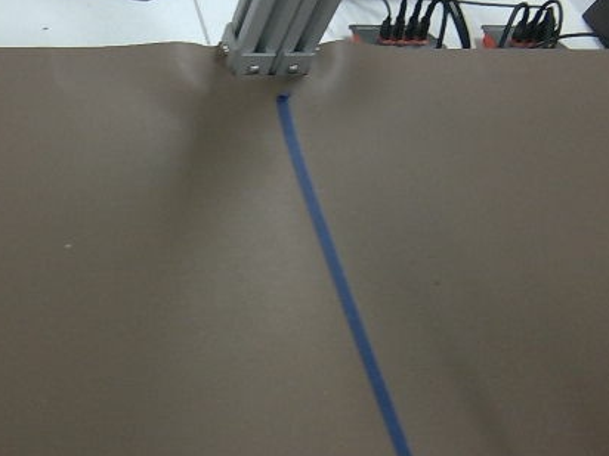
Prompt: Need depth of point column 305, row 58 from the camera. In centimetres, please.
Response: 51.6

Prompt: Where along the depth axis is point column 136, row 354, counting from the camera in centimetres?
Response: 39.3

Prompt: Which object, point column 506, row 15 or point column 583, row 332, has more distance to the camera?
Response: point column 506, row 15

Prompt: Give me the depth of point column 581, row 16. In centimetres, please.
Response: 90.6

Prompt: Distance of point column 581, row 245 from camera < 100 centimetres?
Response: Yes.

